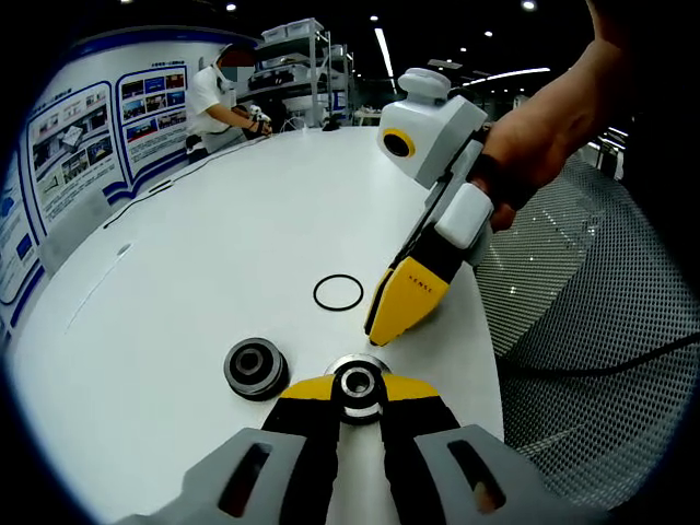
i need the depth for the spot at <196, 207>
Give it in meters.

0.397 m

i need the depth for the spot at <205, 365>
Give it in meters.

0.143 m

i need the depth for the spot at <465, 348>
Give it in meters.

0.154 m

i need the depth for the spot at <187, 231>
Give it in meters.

0.315 m

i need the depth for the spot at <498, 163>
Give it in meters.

0.120 m

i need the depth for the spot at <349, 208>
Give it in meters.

0.333 m

